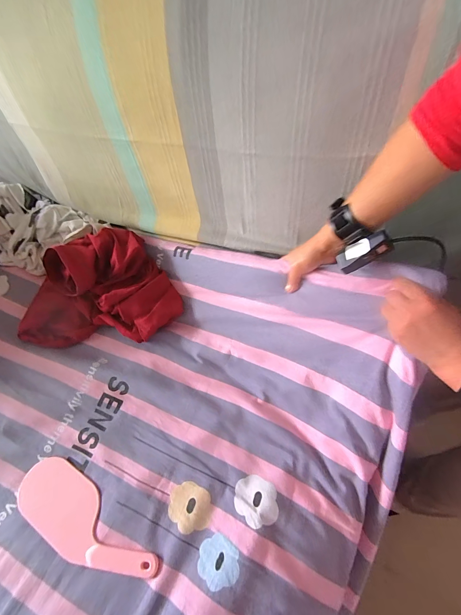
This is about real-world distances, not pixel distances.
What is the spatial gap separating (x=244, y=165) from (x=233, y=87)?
0.101m

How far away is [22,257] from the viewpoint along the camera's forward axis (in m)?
0.720

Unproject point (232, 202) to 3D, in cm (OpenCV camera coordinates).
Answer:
(0.5, -19.2, 52.3)

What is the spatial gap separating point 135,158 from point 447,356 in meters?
0.590

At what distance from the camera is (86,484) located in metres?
0.476

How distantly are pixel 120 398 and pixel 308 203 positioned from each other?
1.637ft

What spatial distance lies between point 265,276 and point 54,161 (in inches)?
21.12

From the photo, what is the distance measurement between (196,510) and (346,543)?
0.798 ft

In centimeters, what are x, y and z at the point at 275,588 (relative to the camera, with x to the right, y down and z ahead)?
(6.6, 40.3, 37.9)

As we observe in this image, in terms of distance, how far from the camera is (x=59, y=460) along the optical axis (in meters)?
0.502

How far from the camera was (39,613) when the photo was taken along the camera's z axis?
1.280 ft

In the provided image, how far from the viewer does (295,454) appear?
0.461 meters

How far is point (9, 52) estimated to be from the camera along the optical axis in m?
0.489

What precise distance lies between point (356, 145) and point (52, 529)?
0.733 m

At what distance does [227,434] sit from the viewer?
0.496m

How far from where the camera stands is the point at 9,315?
67.8cm

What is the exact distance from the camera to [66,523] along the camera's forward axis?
443mm

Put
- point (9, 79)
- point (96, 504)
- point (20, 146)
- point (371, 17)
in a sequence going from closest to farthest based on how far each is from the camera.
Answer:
point (371, 17) < point (96, 504) < point (9, 79) < point (20, 146)

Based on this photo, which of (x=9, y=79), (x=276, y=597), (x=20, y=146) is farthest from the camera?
(x=20, y=146)

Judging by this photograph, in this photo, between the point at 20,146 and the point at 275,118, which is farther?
the point at 20,146

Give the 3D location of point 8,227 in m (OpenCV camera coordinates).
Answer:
(-0.584, -0.209, 0.756)

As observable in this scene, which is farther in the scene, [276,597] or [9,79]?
[9,79]

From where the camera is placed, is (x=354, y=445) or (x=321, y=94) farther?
(x=354, y=445)
